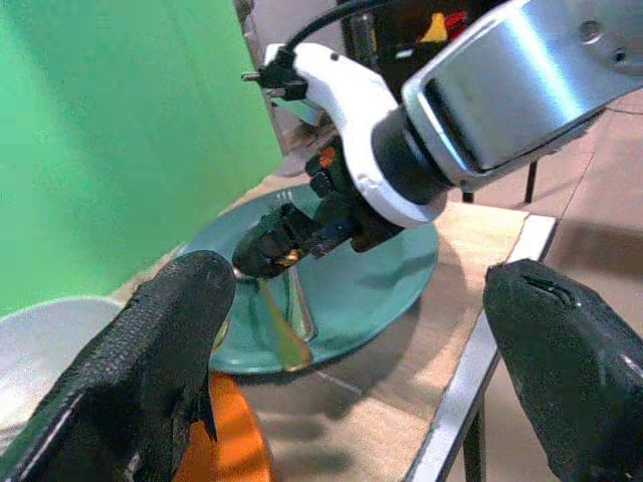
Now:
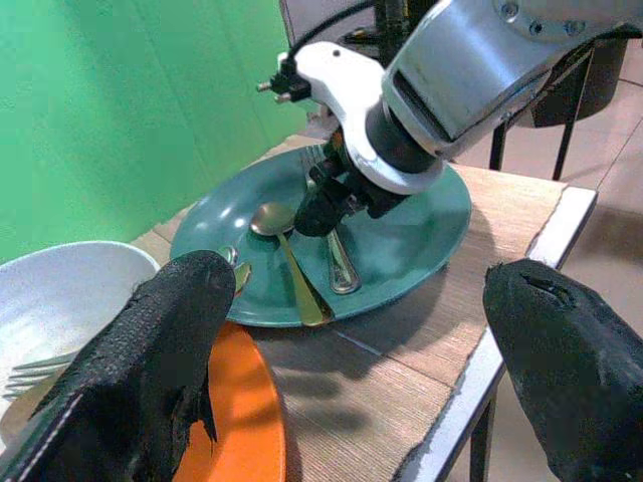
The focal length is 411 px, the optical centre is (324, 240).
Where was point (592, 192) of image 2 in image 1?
[551, 219]
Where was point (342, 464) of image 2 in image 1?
out of view
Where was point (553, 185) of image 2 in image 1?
[516, 214]
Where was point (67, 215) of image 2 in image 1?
[47, 270]
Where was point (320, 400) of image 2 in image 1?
[305, 443]
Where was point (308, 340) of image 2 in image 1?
[290, 384]
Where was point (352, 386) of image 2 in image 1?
[335, 426]
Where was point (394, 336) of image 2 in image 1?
[373, 374]
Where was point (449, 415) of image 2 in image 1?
[429, 449]
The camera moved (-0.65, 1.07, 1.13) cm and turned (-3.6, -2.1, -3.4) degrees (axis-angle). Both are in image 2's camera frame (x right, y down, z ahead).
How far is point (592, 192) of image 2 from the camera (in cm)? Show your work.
Same point in image 1: (551, 219)
Lens distortion: small
Without the rotation = (551, 219) rotated by (3.6, 2.1, 3.4) degrees = (574, 207)
Disparity in x = 574 - 592 = -18 px
Pixels from centre = 574 - 324 = 250 px
Depth = (focal length * move right - pixels from centre * move ahead) / disparity = (411 * (-0.65) - 250 * 1.13) / (-18) = (-267.15 - 282.5) / (-18) = -549.65 / (-18) = 30.5 cm
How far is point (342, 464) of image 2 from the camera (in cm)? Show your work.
Same point in image 1: out of view, so can't triangulate
Estimated depth: about 19.9 cm
